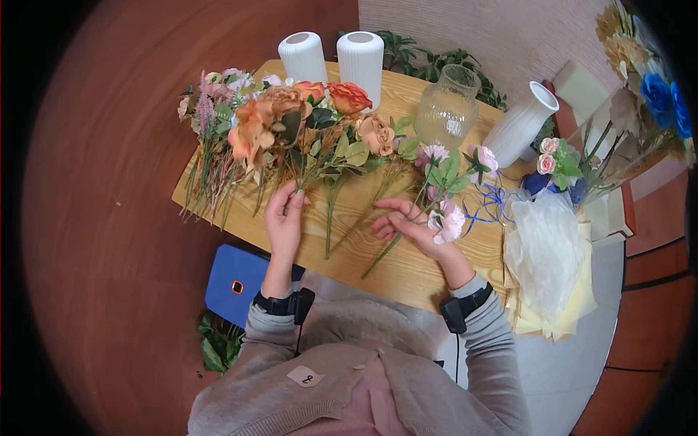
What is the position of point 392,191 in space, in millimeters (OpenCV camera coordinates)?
(60, -60, 460)

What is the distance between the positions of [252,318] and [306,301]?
0.351 ft

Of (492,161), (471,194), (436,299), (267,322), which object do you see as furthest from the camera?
(471,194)

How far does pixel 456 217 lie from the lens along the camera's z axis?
316 millimetres

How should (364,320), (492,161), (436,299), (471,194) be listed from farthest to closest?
(364,320) > (471,194) > (436,299) > (492,161)

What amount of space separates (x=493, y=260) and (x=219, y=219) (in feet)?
2.061

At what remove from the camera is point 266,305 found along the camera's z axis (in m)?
0.336

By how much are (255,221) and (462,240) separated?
0.439m

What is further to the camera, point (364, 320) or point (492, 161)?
point (364, 320)

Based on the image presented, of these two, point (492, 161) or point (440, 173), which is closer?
point (492, 161)

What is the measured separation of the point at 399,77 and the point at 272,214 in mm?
532

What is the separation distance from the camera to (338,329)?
459 millimetres

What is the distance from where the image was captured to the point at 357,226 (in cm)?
43.0

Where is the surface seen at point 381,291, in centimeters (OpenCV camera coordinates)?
(3.4, 13.4, 39.9)

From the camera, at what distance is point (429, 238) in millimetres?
340

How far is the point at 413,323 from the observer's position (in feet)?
1.745

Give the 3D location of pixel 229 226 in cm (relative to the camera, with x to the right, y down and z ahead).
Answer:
(-30.8, 1.6, 44.5)

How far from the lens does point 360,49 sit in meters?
0.335

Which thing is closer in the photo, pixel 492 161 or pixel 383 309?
pixel 492 161

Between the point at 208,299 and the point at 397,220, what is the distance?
0.794 m

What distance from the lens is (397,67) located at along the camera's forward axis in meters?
1.449

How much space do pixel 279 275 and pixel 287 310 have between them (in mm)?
75

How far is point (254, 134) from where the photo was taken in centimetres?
19.7
